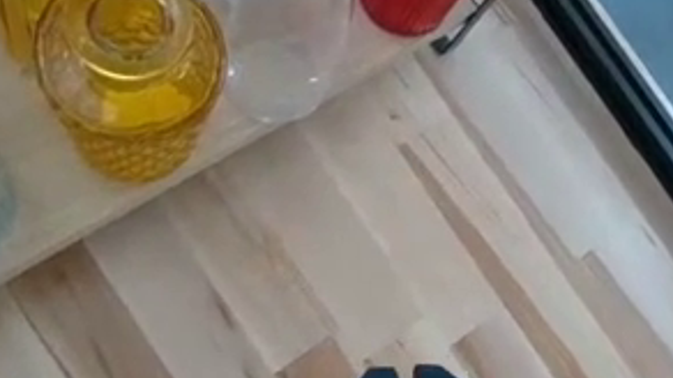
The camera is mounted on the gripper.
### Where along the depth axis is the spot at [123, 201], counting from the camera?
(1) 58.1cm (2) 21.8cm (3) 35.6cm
(3) 35.6cm

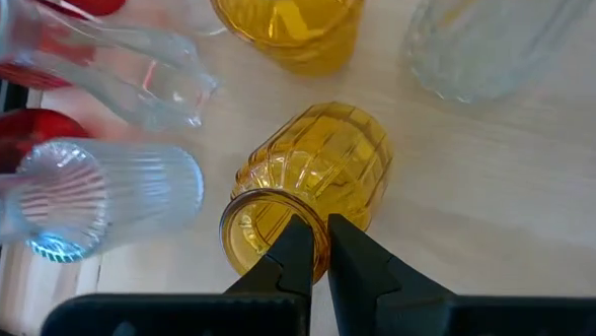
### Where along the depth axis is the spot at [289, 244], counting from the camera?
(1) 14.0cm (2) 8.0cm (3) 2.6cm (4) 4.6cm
(2) 8.0cm

